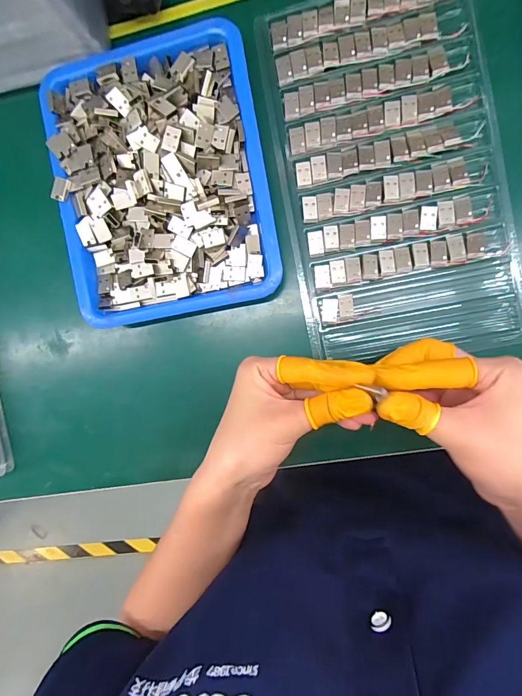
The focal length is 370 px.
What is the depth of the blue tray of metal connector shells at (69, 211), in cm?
30.8
